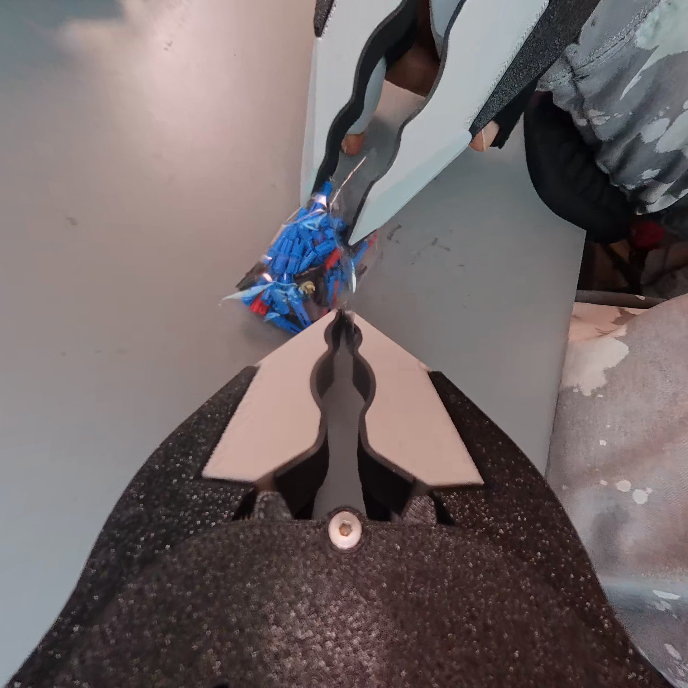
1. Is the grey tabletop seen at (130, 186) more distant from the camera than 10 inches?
Nope
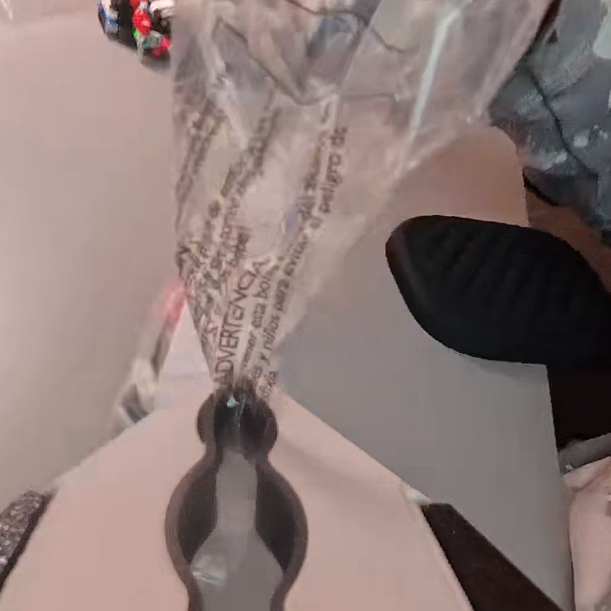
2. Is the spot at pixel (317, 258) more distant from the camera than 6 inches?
Nope
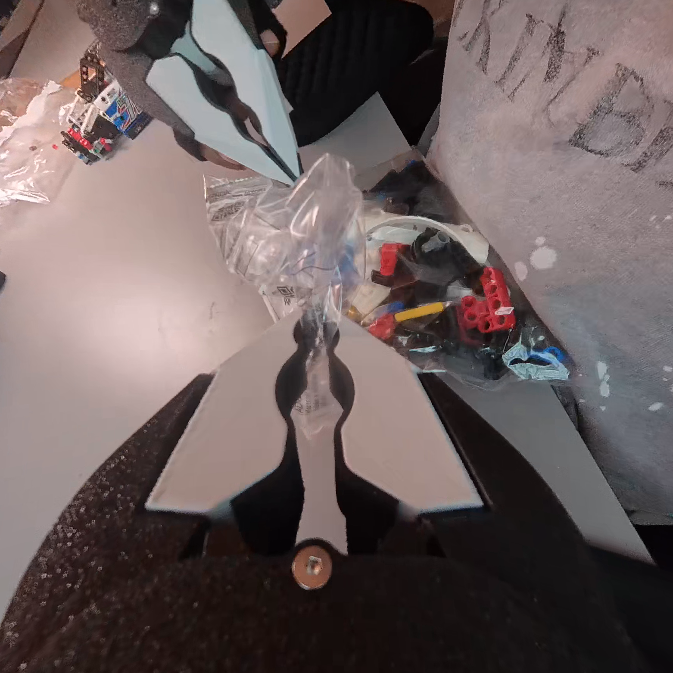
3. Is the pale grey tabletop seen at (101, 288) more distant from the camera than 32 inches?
Nope
